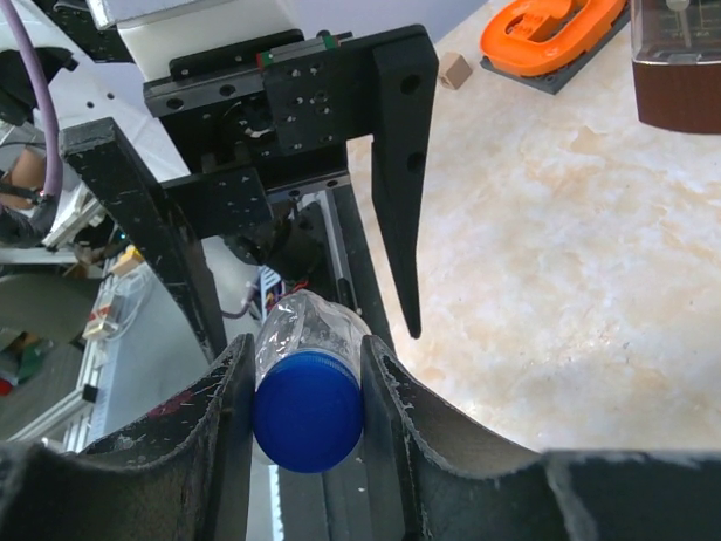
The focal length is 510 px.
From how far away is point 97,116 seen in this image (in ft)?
1.499

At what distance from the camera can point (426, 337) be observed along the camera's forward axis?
0.479 meters

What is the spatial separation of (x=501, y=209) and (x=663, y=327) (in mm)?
186

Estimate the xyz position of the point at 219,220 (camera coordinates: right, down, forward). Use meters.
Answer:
(-0.069, -0.024, 0.243)

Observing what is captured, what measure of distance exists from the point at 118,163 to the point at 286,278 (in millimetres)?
454

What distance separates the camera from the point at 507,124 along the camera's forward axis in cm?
55.5

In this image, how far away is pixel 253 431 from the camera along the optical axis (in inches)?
3.16

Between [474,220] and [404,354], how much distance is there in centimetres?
15.1

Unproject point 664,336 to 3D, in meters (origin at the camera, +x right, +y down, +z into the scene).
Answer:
(0.208, 0.046, 0.359)

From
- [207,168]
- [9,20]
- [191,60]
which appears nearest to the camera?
[191,60]

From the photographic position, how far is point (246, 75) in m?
0.181

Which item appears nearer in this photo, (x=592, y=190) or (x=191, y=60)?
(x=191, y=60)

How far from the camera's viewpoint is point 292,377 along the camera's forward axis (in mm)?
108

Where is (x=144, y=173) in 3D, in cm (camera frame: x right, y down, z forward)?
(-8.1, -3.6, 18.5)

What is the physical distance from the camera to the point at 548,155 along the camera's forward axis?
501 mm

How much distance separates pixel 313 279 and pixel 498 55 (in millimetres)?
331

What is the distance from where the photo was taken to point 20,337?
3489 millimetres

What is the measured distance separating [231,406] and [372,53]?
0.431ft

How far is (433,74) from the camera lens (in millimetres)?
178

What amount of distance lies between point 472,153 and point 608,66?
15.0cm

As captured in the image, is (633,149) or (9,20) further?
(633,149)

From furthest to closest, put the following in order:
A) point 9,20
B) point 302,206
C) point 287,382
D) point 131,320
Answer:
point 131,320
point 302,206
point 9,20
point 287,382

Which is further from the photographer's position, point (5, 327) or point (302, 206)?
point (5, 327)
